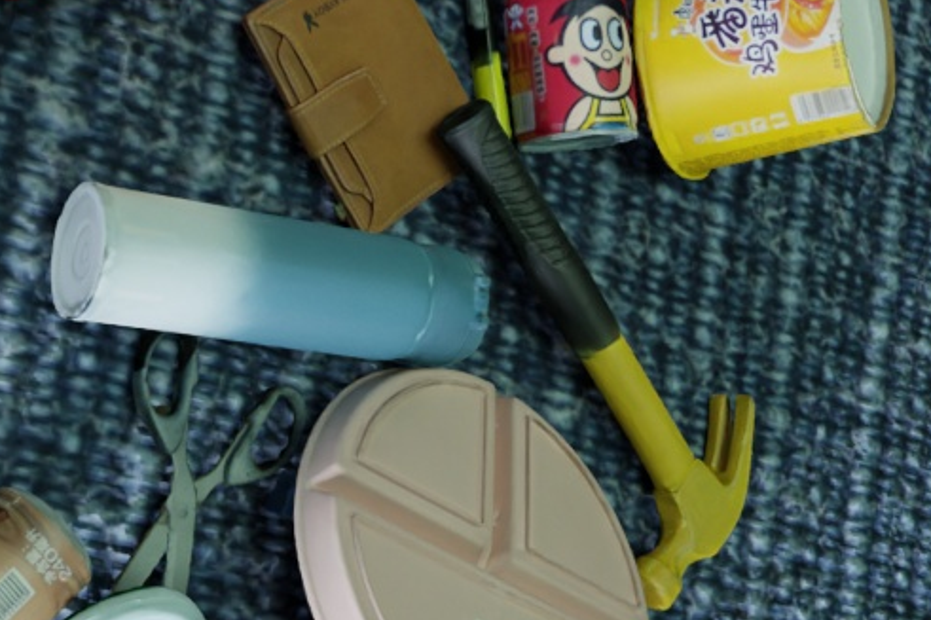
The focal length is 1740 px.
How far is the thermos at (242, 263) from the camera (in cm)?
83.6
